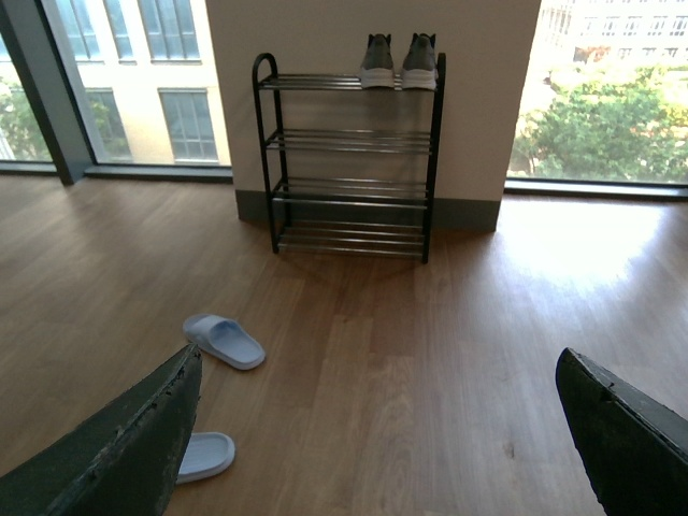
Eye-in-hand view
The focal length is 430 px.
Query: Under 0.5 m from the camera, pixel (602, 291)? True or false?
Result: False.
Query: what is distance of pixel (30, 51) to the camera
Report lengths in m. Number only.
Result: 1.62
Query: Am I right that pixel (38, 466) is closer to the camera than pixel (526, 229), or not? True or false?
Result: True.
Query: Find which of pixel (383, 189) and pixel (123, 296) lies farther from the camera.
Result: pixel (383, 189)
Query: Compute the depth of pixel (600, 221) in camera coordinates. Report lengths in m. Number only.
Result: 1.50
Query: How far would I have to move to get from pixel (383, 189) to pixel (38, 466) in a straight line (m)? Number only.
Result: 1.40
